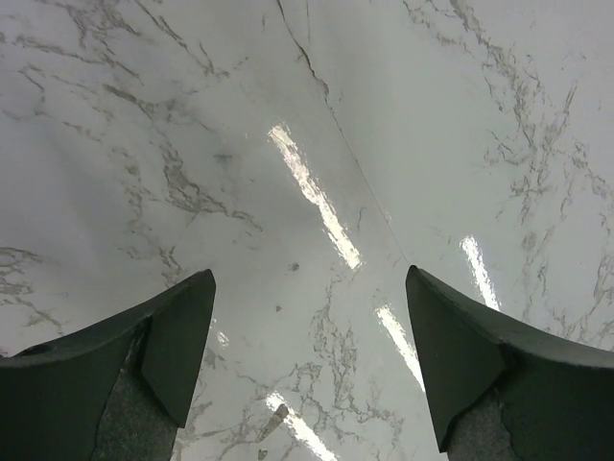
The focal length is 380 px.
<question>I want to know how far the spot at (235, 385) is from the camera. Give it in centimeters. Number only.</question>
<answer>19.1</answer>
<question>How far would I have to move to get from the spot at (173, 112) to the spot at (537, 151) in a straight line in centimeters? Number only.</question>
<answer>20.3</answer>
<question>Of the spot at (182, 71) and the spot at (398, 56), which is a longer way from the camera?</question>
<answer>spot at (398, 56)</answer>
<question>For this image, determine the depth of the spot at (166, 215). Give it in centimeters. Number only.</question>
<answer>15.4</answer>
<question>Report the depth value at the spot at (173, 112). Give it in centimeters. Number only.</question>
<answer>14.4</answer>
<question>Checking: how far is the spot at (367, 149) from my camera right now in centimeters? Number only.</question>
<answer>17.9</answer>
